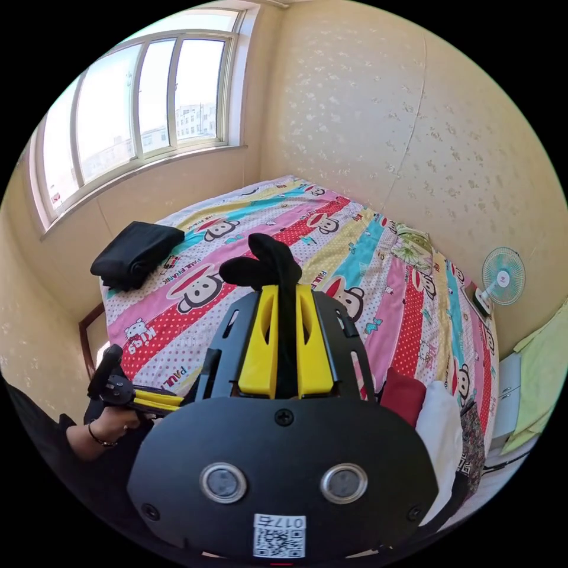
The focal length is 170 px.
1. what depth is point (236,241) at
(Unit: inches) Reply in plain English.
Point (236,241) lies at roughly 29.2 inches from the camera.
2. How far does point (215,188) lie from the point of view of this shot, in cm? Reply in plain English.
The distance between the lens and point (215,188) is 135.3 centimeters.
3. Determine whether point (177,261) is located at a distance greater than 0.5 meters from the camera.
yes
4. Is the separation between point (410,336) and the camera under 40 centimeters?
no
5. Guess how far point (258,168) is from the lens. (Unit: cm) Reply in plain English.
The camera is separated from point (258,168) by 160.0 centimeters.
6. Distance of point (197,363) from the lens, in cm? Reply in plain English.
Point (197,363) sits 39.9 centimeters from the camera.
